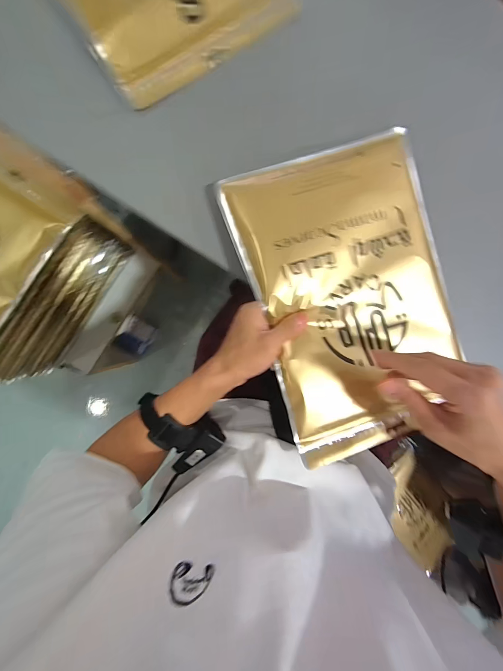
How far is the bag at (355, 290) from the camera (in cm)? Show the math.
Opposite edges: (308, 155), (392, 439)
Real size ≈ 35.8 cm
Size in the image = √((392 − 308)² + (439 − 155)²) = 296 px
Focal length ≈ 290 px
Depth = focal length × real size / size in the image = 290 × 35.8 / 296 = 35.1 cm
